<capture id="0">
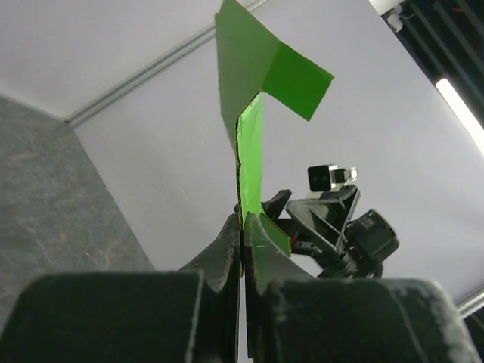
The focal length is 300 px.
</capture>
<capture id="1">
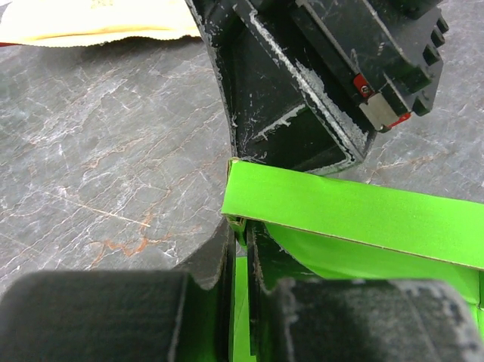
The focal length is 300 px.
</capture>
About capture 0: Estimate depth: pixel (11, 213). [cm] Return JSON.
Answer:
{"estimate_cm": 45.2}
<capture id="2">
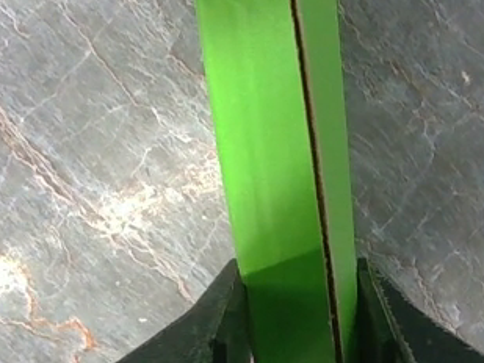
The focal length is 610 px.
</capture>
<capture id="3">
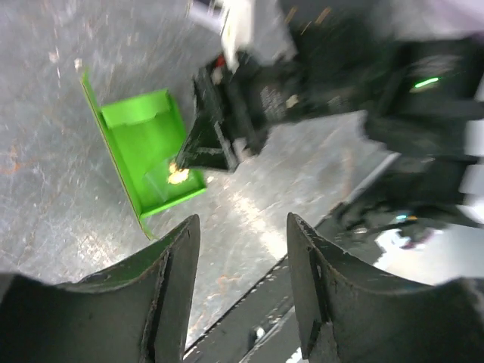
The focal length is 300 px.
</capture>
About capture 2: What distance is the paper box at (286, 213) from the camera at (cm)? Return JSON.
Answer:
{"estimate_cm": 11.2}
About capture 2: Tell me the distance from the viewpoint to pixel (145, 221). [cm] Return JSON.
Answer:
{"estimate_cm": 20.9}
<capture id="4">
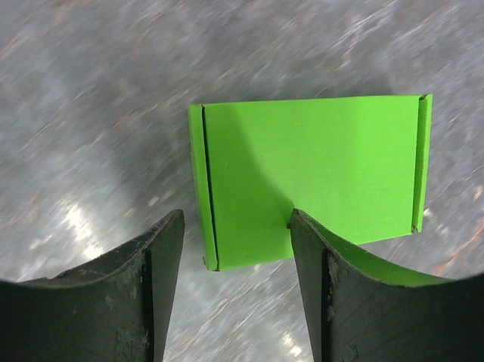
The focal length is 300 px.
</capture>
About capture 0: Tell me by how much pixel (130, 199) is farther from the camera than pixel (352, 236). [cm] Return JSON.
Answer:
{"estimate_cm": 39.9}
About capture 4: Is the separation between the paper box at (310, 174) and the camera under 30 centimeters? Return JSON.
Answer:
{"estimate": true}
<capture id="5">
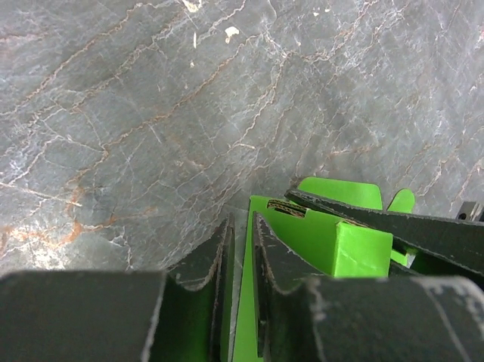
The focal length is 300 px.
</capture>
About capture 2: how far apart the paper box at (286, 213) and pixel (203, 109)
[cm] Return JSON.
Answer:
{"estimate_cm": 8.8}
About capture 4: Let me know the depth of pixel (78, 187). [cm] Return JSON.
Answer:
{"estimate_cm": 14.4}
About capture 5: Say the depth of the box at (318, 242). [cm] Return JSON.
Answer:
{"estimate_cm": 11.5}
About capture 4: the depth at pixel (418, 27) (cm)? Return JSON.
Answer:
{"estimate_cm": 18.1}
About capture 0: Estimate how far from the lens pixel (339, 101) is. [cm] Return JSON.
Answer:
{"estimate_cm": 82.4}
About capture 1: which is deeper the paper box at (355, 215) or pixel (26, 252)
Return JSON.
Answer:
{"estimate": "pixel (26, 252)"}
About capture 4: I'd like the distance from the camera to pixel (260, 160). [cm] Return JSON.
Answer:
{"estimate_cm": 14.0}
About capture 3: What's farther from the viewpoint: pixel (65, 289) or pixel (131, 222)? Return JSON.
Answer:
{"estimate": "pixel (131, 222)"}
